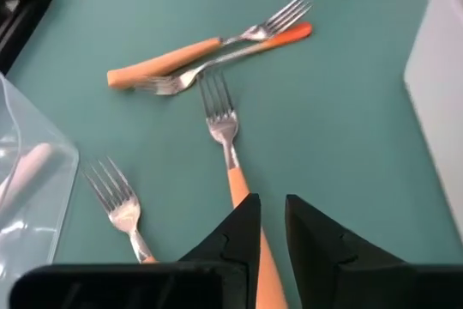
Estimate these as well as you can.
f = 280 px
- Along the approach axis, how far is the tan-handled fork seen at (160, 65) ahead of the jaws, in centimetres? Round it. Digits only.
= 17
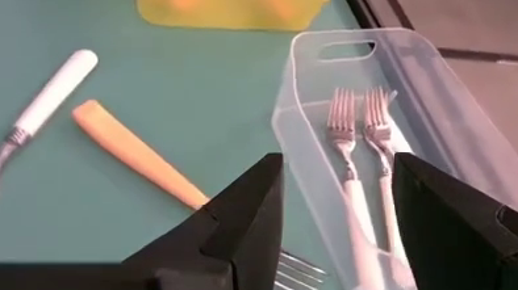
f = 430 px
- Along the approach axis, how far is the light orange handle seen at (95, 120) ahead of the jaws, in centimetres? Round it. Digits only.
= 17
